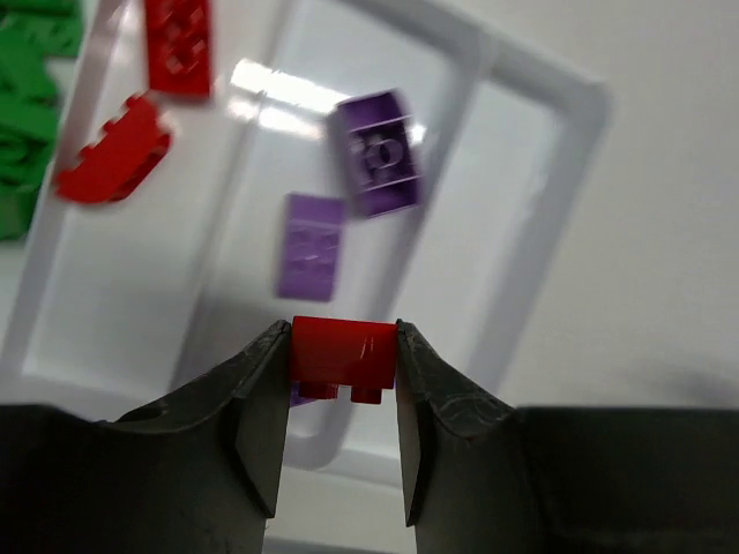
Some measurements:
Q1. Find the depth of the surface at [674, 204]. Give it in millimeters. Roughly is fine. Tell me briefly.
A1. The range from the camera to the surface at [674, 204] is 330 millimetres.

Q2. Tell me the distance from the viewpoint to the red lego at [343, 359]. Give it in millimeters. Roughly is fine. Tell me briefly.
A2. The red lego at [343, 359] has a depth from the camera of 134 millimetres.

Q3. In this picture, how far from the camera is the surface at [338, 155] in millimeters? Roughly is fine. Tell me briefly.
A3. The surface at [338, 155] is at a depth of 265 millimetres.

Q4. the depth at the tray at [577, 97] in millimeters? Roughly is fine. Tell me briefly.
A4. The tray at [577, 97] appears at a camera distance of 272 millimetres.

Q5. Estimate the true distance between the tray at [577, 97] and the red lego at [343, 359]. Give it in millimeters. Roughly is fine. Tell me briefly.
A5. The Euclidean distance from the tray at [577, 97] to the red lego at [343, 359] measures 236 millimetres.

